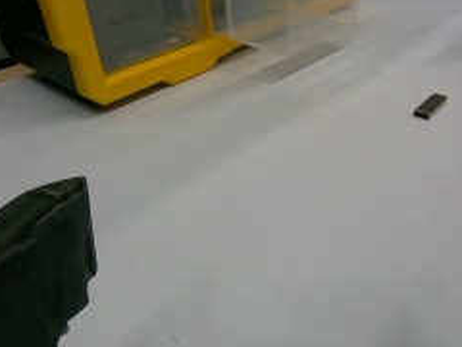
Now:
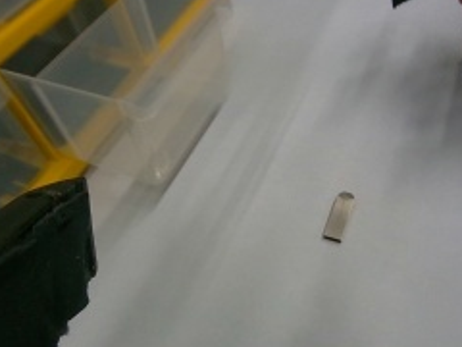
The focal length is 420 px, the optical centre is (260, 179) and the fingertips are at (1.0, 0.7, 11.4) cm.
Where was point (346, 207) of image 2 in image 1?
[438, 102]
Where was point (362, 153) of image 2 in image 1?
[461, 79]
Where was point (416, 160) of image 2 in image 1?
out of view
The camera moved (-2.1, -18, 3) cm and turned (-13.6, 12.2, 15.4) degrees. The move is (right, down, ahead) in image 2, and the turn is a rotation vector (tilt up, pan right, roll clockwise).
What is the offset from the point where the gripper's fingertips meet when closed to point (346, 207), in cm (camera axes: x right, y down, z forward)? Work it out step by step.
Same point in image 1: (438, 102)
Lens distortion: small
Corrected for the turn = (438, 102) rotated by (13.6, -12.2, -15.4) degrees = (311, -34)
Shift in y = -34 − 207 = -241 px
Pixels from centre = -34 − 179 = -213 px
Depth = (focal length × move down − pixels from centre × move ahead) ÷ shift = (420 × (-18) − (-213) × 3) ÷ (-241) = (-7560 − (-639)) ÷ (-241) = -6921 ÷ (-241) = 28.7 cm
Right of the camera = (x − centre x) × depth ÷ focal length = (346 − 260) × 28.7 ÷ 420 = 5.9 cm
Down from the camera = (y − centre y) × depth ÷ focal length = (207 − 179) × 28.7 ÷ 420 = 1.9 cm
Offset = (right, down, depth) − fingertips = (5.9, 1.9, 28.7) − (1.0, 0.7, 11.4) = (4.9, 1.2, 17.3) cm
Between the fingers? no
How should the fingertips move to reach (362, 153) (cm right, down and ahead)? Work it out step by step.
Same point in image 1: (461, 79)
Lens distortion: small
Corrected for the turn = (461, 79) rotated by (13.6, -12.2, -15.4) degrees = (328, -64)
Shift in y = -64 − 153 = -217 px
Pixels from centre = -64 − 179 = -243 px
Depth = (focal length × move down − pixels from centre × move ahead) ÷ shift = (420 × (-18) − (-243) × 3) ÷ (-217) = (-7560 − (-729)) ÷ (-217) = -6831 ÷ (-217) = 31.5 cm
Right of the camera = (x − centre x) × depth ÷ focal length = (362 − 260) × 31.5 ÷ 420 = 7.7 cm
Down from the camera = (y − centre y) × depth ÷ focal length = (153 − 179) × 31.5 ÷ 420 = -1.9 cm
Offset = (right, down, depth) − fingertips = (7.7, -1.9, 31.5) − (1.0, 0.7, 11.4) = (6.7, -2.6, 20.1) cm
Between the fingers? no
